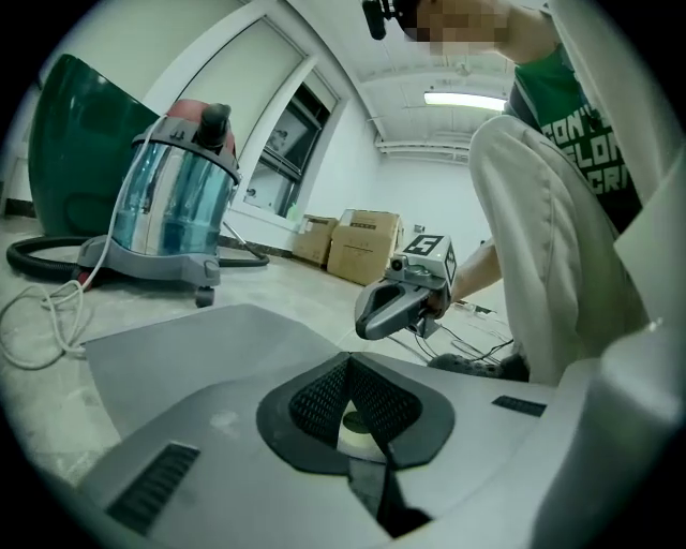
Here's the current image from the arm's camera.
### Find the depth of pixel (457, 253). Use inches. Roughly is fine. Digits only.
91

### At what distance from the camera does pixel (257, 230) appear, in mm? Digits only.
1418

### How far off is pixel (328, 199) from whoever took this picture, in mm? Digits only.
2067

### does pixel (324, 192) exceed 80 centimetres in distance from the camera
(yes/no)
yes

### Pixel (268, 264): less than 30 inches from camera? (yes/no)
no

